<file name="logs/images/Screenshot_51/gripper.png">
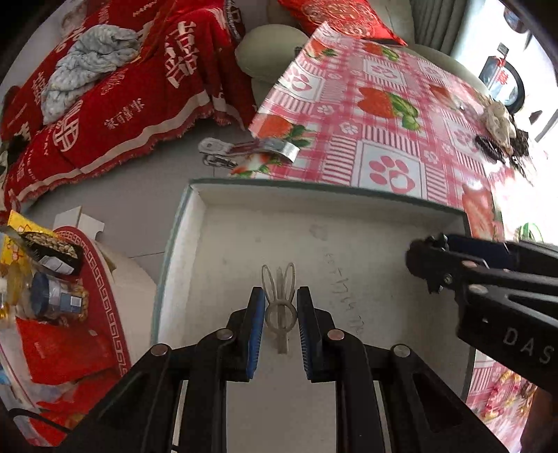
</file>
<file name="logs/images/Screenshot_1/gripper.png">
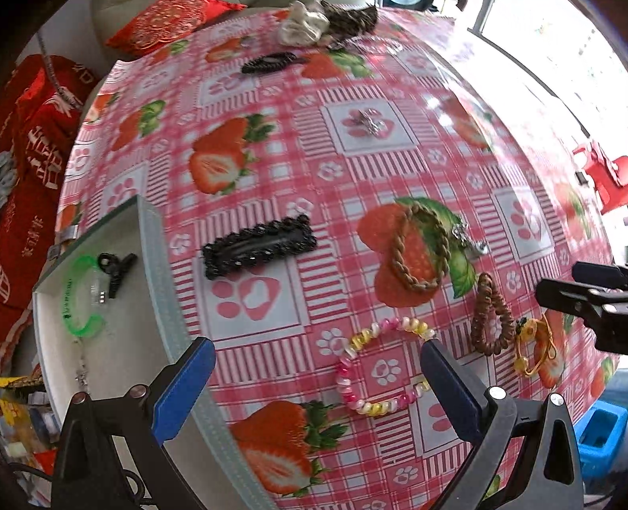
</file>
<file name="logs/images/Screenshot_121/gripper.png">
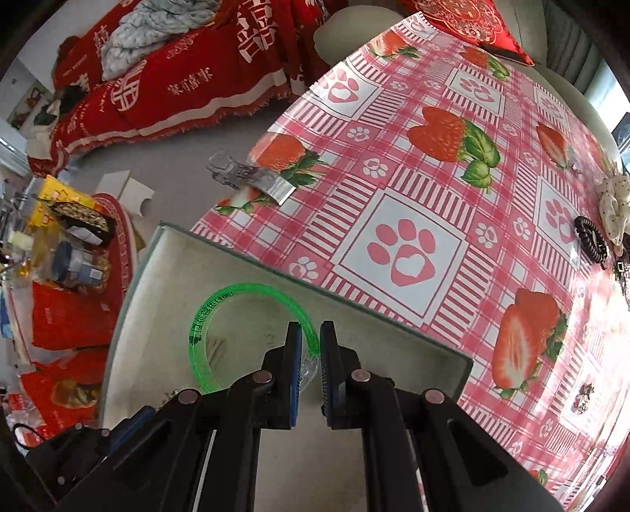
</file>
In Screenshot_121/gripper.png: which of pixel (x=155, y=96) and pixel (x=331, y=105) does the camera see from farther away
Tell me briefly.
Pixel (x=155, y=96) sits farther back.
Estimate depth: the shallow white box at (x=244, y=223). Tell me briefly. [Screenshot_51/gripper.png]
Around 156 millimeters.
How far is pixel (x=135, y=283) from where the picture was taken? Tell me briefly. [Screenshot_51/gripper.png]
477 millimeters from the camera.
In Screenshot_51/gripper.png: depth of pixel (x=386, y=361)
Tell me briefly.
Estimated at 62 millimeters.
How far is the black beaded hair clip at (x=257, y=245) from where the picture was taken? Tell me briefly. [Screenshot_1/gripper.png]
About 162 millimeters from the camera.
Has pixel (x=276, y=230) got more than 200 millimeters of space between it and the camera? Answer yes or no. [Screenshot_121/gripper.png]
no
